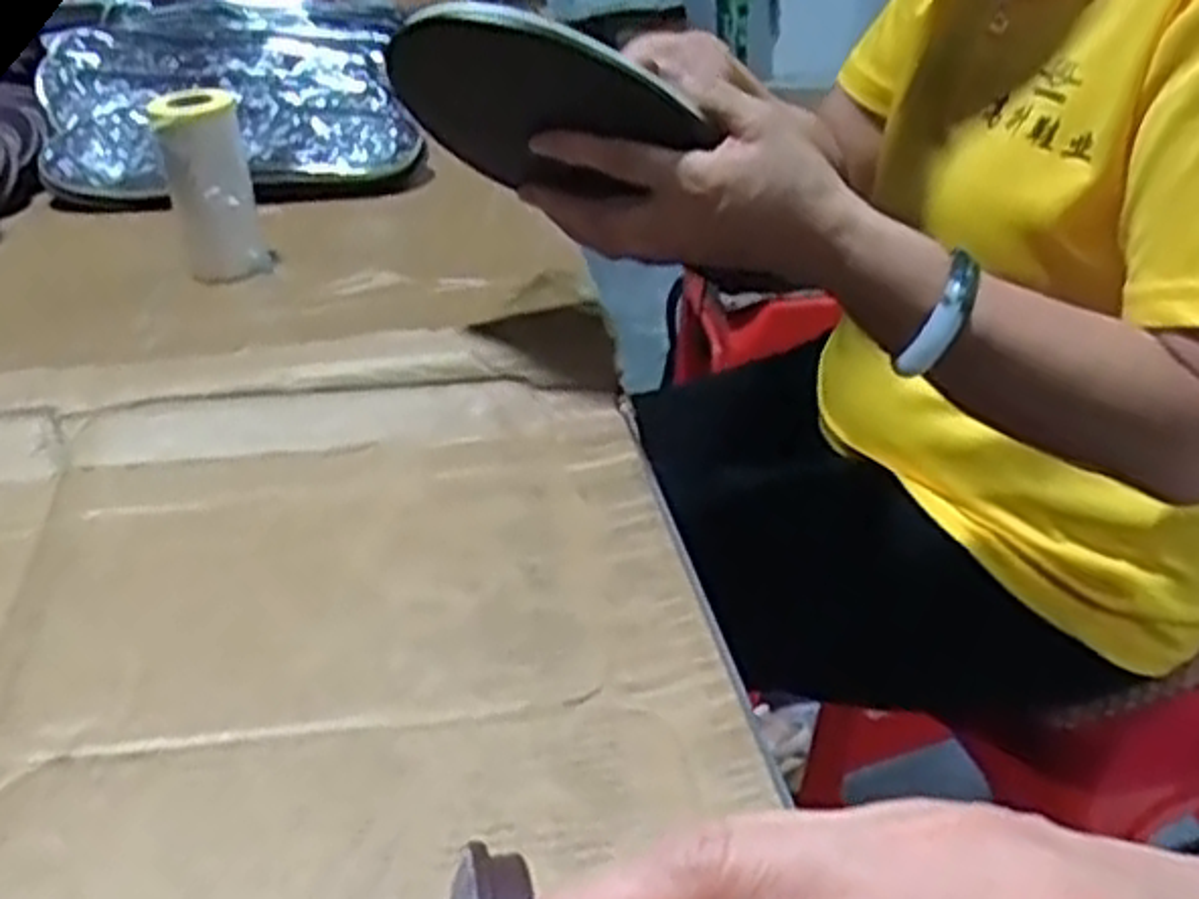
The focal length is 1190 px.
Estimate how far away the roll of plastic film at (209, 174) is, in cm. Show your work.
Opposite edges: (188, 89), (229, 282)
Actual size ≈ 11.8 cm
Size in the image = √((229 − 188)² + (282 − 89)²) = 197 px
Depth = focal length × actual size ÷ size in the image = 1190 × 11.8 ÷ 197 = 71.3 cm
